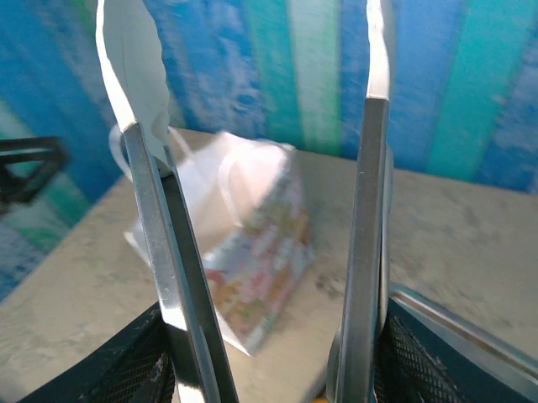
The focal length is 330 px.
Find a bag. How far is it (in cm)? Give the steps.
Position in the image: (241, 185)
Edge pixels: (230, 133), (270, 327)
Size in pixels = √((270 - 230)² + (327 - 133)²) = 198 px
Actual size ≈ 31.0 cm
Depth = focal length × actual size / size in pixels = 330 × 31.0 / 198 = 51.7 cm
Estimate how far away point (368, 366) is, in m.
0.07
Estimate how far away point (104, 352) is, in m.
0.06
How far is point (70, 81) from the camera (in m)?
0.75
